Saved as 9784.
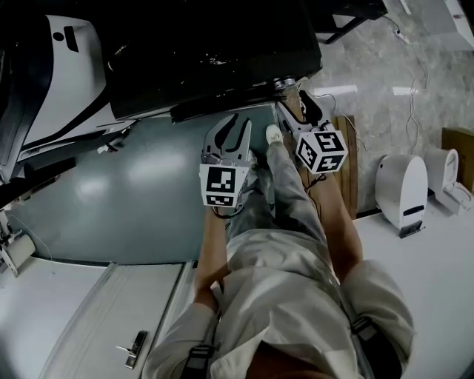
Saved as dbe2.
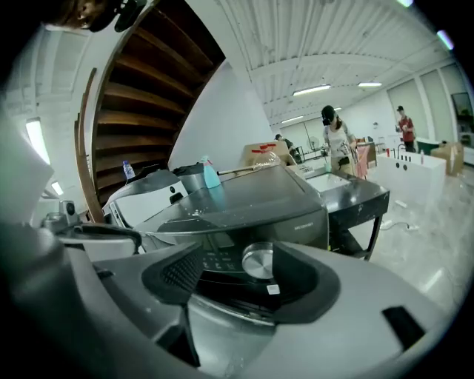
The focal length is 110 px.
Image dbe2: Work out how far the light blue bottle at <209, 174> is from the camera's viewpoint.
Estimated at 625 millimeters.
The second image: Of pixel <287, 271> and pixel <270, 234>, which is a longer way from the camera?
Pixel <270, 234> is the more distant one.
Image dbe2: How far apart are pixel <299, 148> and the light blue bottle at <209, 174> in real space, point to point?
Estimated: 5897 millimeters.
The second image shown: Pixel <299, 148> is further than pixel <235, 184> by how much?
Looks like 4614 millimeters.
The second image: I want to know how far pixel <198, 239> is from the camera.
Maybe 181 millimeters.
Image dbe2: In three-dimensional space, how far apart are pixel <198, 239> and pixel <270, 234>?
About 121 millimeters apart.
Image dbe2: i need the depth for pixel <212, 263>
The depth is 186 millimeters.
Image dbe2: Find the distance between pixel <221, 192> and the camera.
Roughly 418 millimeters from the viewpoint.
